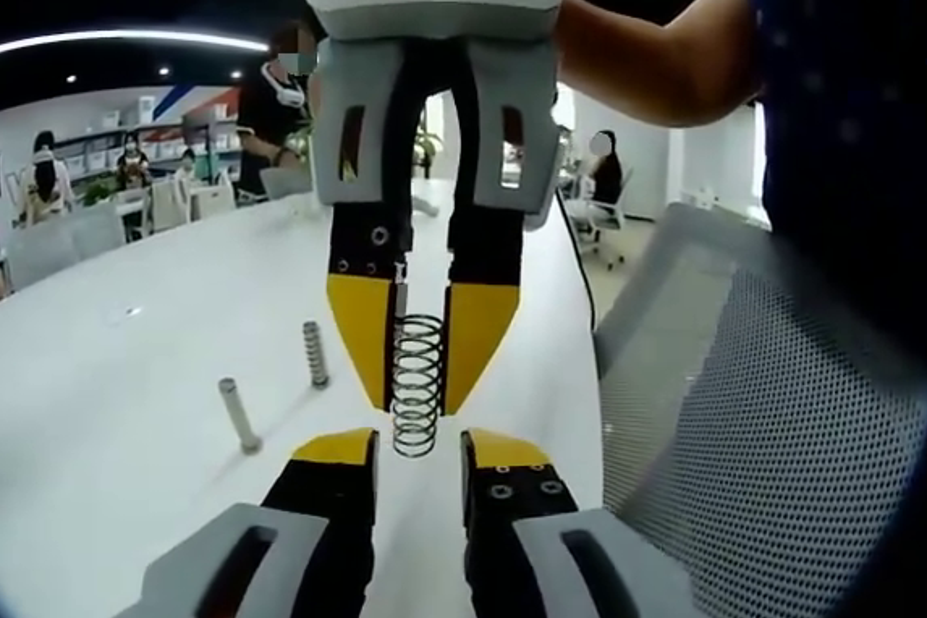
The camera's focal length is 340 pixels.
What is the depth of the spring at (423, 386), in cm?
11.6
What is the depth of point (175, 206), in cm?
212.9
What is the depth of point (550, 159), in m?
0.101
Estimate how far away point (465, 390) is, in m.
0.108
